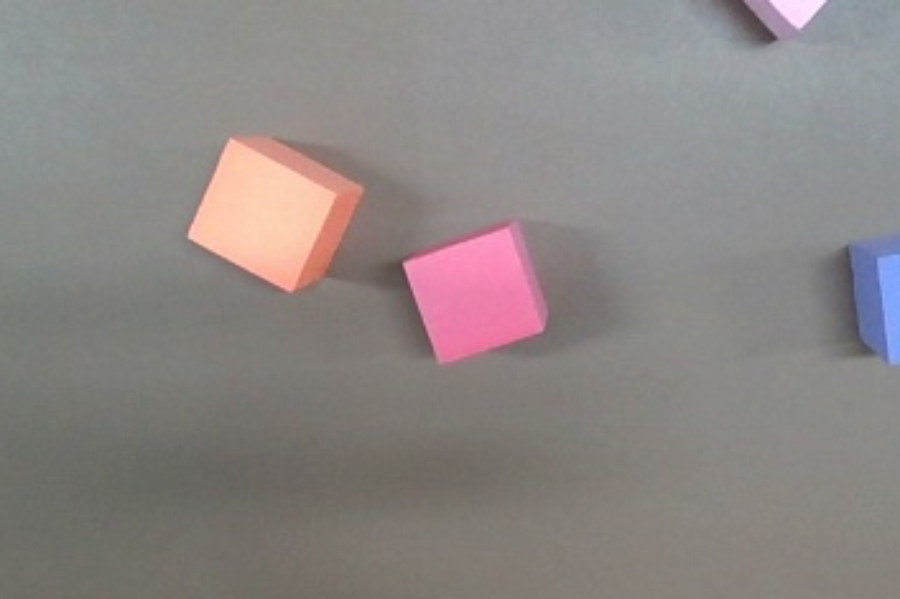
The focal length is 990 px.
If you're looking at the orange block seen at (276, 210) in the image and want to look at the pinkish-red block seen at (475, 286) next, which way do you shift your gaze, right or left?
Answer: right
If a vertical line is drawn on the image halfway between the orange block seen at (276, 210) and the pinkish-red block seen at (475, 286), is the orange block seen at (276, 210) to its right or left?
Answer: left
